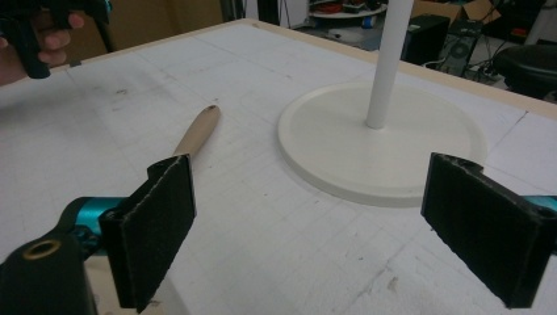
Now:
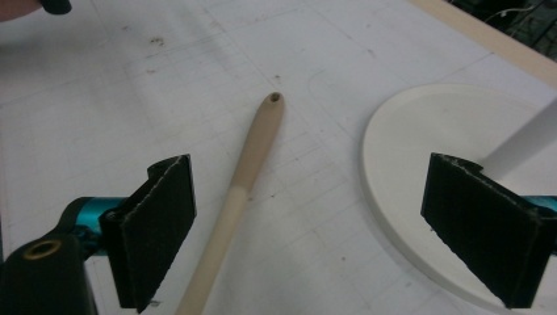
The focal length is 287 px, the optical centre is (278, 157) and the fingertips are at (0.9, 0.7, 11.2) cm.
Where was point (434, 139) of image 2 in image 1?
[333, 114]
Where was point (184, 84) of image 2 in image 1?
[142, 113]
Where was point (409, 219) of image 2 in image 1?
[315, 161]
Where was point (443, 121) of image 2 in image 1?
[339, 103]
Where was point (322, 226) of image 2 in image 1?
[249, 178]
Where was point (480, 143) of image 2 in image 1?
[363, 110]
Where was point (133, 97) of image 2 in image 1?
[100, 126]
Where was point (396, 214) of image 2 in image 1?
[305, 159]
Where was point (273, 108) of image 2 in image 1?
[210, 112]
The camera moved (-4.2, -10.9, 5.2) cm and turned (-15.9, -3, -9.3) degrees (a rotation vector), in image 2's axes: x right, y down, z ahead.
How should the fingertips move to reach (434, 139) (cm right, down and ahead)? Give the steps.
In image 1: (333, 114)
Lens distortion: small
Without the rotation = (333, 114) rotated by (15.9, 3, 9.3) degrees = (368, 38)
Shift in y = 38 - 139 = -101 px
Pixels from centre = 38 - 157 = -119 px
Depth = (focal length × move down - pixels from centre × move ahead) / shift = (287 × (-10.9) - (-119) × 5.2) / (-101) = (-3128.3 - (-618.8)) / (-101) = -2509.5 / (-101) = 24.8 cm
Right of the camera ≈ 13.6 cm
Down from the camera ≈ -1.5 cm
From the fingertips = (right, down, depth) - fingertips = (13.6, -1.5, 24.8) - (0.9, 0.7, 11.2) = (12.7, -2.2, 13.6) cm
Between the fingers? no
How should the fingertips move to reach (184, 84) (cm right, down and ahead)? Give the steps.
In image 1: (142, 113)
Lens distortion: small
Without the rotation = (142, 113) rotated by (15.9, 3, 9.3) degrees = (164, 5)
Shift in y = 5 - 84 = -79 px
Pixels from centre = 5 - 157 = -152 px
Depth = (focal length × move down - pixels from centre × move ahead) / shift = (287 × (-10.9) - (-152) × 5.2) / (-79) = (-3128.3 - (-790.4)) / (-79) = -2337.9 / (-79) = 29.6 cm
Right of the camera = (x - centre x) × depth / focal length = (184 - 278) × 29.6 / 287 = -9.7 cm
Down from the camera = (y - centre y) × depth / focal length = (84 - 157) × 29.6 / 287 = -7.5 cm
From the fingertips = (right, down, depth) - fingertips = (-9.7, -7.5, 29.6) - (0.9, 0.7, 11.2) = (-10.6, -8.2, 18.4) cm
Between the fingers? no
